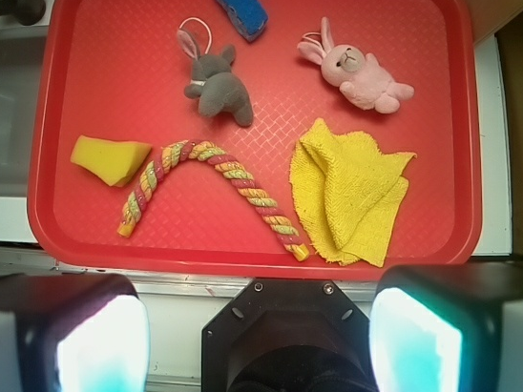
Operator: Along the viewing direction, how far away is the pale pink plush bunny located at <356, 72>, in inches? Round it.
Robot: It's roughly 10 inches from the lens.
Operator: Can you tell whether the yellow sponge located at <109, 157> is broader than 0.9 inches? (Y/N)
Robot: Y.
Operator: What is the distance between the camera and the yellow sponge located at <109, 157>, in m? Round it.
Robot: I'd estimate 0.27 metres.
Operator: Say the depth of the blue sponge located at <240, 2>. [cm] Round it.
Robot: It's roughly 28 centimetres from the lens.
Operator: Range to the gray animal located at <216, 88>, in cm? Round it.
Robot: Roughly 25 centimetres from the viewpoint.
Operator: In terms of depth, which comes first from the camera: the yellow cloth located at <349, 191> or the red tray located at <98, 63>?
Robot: The yellow cloth.
